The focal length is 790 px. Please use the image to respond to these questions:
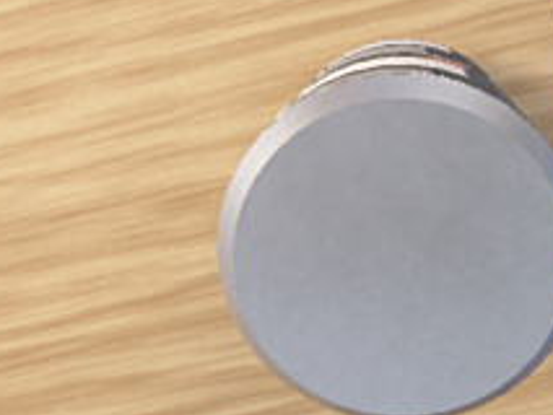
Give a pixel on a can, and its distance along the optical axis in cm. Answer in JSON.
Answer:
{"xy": [401, 237], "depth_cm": 15.0}

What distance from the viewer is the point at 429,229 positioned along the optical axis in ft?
0.488

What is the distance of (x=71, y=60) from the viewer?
0.873 ft

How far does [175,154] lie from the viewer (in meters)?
0.269

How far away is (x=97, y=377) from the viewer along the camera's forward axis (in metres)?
0.297

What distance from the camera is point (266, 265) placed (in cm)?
15.6

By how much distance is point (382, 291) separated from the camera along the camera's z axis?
0.154 metres
